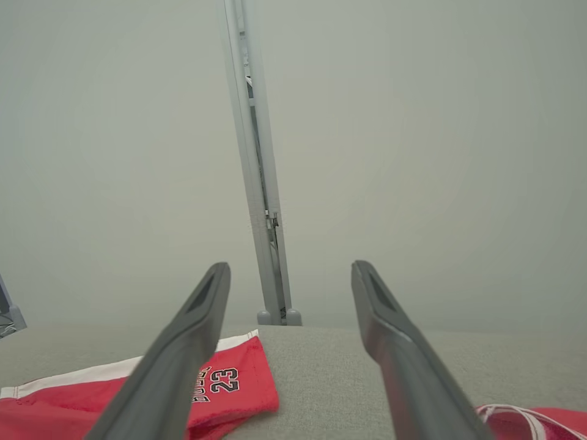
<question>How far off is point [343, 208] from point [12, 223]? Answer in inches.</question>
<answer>Around 38 inches</answer>
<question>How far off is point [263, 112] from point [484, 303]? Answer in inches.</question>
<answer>Around 24 inches</answer>
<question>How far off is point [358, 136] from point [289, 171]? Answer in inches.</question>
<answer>Around 6 inches</answer>
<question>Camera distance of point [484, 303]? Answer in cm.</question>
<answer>Around 61 centimeters</answer>
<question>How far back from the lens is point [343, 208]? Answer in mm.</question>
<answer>Around 640 millimeters</answer>
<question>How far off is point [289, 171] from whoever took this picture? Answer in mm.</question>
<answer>Around 650 millimeters</answer>
